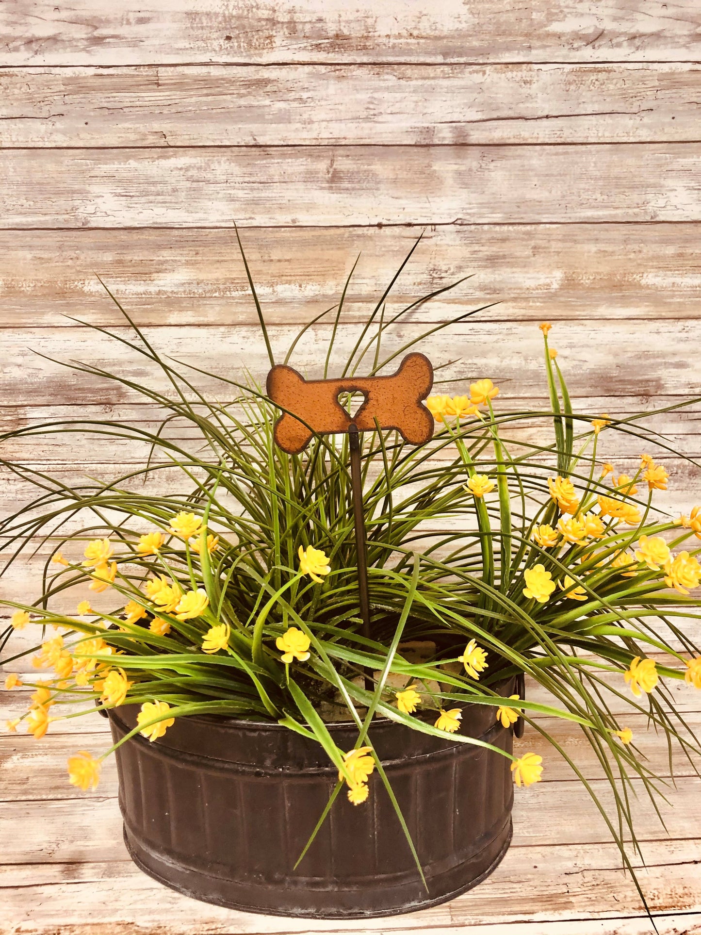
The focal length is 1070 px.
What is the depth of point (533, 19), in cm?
111.8
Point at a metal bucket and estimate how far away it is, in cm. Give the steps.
Pixel: (280, 795)
Edge pixels: (120, 807), (509, 821)
Size in the image = √((509 - 120)² + (821 - 807)²) = 389 px
True size ≈ 29.6 cm
Depth = focal length · true size / size in the image = 1070 · 29.6 / 389 = 81.4 cm
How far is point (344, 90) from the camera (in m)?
1.13
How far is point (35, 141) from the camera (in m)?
1.14
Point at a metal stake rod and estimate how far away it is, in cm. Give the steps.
Pixel: (359, 536)
Edge pixels: (353, 422), (370, 689)
Size in the image = √((370 - 353)² + (689 - 422)²) = 268 px
True size ≈ 19.2 cm
Depth = focal length · true size / size in the image = 1070 · 19.2 / 268 = 76.7 cm
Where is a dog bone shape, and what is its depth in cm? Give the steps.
Pixel: (371, 413)
Edge pixels: (274, 402), (427, 395)
Size in the image = √((427 - 274)² + (402 - 395)²) = 153 px
True size ≈ 10.9 cm
Depth = focal length · true size / size in the image = 1070 · 10.9 / 153 = 76.2 cm
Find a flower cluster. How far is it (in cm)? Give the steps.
Pixel: (463, 403)
Edge pixels: (431, 413), (498, 389)
Size in the image = √((498 - 431)² + (413 - 389)²) = 71 px
True size ≈ 5.7 cm
Depth = focal length · true size / size in the image = 1070 · 5.7 / 71 = 85.9 cm
